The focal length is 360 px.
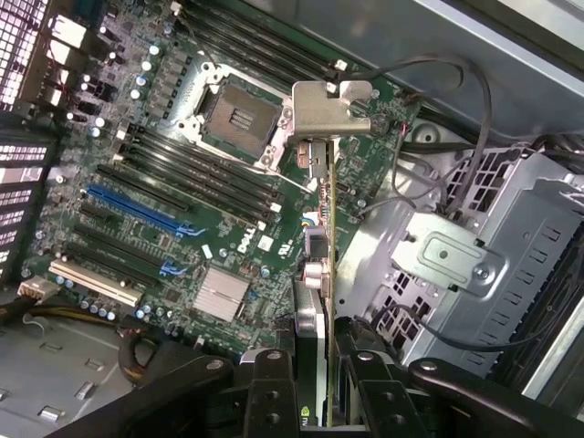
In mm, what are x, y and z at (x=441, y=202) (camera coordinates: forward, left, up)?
(341, -143, 20)

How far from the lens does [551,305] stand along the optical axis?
0.899ft

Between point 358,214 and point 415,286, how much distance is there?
0.083 m

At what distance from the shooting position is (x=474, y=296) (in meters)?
0.281

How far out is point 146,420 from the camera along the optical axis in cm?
8.0

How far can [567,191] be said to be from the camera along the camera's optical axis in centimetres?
21.9

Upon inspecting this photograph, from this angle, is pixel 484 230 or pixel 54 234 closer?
pixel 484 230

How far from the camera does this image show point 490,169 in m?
0.296

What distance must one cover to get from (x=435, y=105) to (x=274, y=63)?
0.156 metres

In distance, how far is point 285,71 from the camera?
31.9cm

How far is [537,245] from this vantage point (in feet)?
0.899

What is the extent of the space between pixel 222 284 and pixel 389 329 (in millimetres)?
164

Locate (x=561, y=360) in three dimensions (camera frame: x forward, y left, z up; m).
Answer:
(0.217, -0.165, -0.084)

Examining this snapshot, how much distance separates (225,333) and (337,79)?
264mm

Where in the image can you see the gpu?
[319, 265]

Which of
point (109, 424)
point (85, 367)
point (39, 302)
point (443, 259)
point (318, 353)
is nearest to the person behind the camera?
point (109, 424)

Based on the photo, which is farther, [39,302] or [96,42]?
[39,302]

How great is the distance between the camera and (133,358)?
0.298 m
